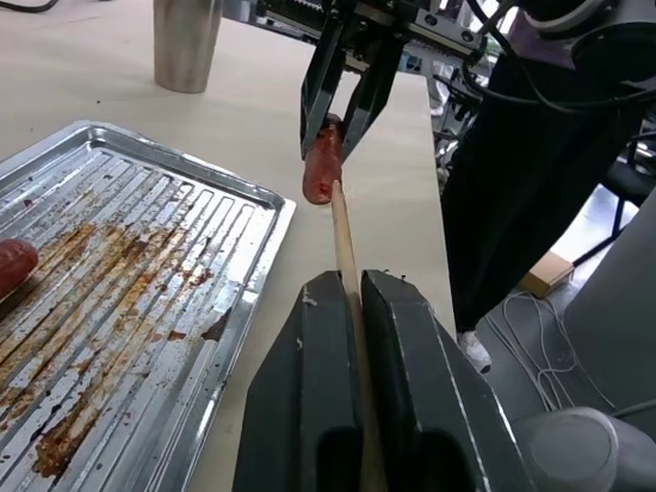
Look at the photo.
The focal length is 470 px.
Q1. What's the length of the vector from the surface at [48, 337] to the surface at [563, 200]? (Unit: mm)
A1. It comes to 911 mm.

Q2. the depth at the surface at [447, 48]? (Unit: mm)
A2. Close to 211 mm.

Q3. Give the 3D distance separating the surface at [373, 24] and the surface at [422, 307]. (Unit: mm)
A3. About 175 mm, straight-line.

